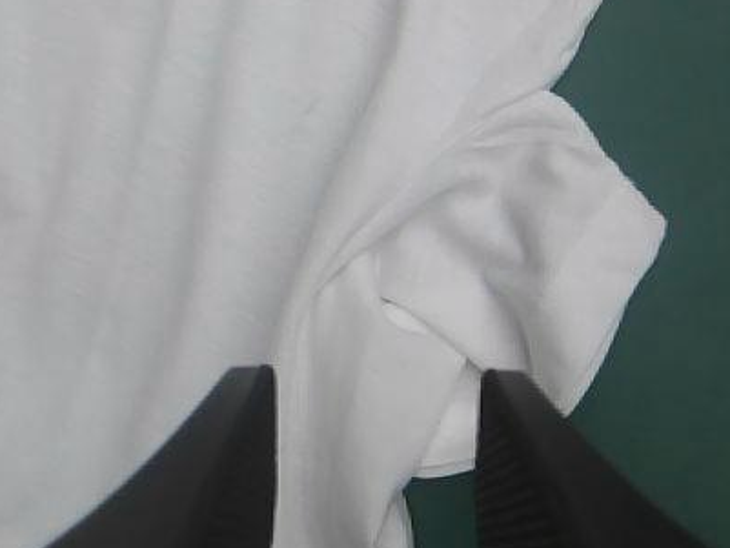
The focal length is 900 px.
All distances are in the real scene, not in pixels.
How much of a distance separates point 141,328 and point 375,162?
10.2 centimetres

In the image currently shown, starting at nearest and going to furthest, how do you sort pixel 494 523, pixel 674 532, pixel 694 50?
pixel 674 532 < pixel 494 523 < pixel 694 50

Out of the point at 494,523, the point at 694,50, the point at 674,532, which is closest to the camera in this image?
the point at 674,532

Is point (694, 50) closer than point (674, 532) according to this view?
No

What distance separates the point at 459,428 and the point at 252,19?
0.523 feet

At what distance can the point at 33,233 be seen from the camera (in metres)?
0.325

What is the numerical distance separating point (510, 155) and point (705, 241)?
0.070m

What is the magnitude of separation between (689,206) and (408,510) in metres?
0.140

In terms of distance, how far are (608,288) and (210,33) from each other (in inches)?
6.48

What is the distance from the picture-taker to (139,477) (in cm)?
9.2

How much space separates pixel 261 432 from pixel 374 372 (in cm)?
20.2

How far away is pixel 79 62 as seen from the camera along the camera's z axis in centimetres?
32.2

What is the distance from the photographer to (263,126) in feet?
1.031

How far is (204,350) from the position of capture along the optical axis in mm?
319

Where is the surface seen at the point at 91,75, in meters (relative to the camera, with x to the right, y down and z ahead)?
(-0.099, -0.072, 0.322)

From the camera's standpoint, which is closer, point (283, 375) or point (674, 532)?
point (674, 532)

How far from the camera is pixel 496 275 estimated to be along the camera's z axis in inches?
12.07

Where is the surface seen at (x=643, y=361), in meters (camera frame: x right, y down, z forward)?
(0.093, 0.029, 0.304)

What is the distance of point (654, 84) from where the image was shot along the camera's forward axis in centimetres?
30.2

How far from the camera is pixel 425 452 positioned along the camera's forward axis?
0.308 m

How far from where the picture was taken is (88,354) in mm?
324

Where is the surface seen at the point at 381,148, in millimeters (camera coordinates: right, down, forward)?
(6, -44, 309)

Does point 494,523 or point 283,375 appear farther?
point 283,375
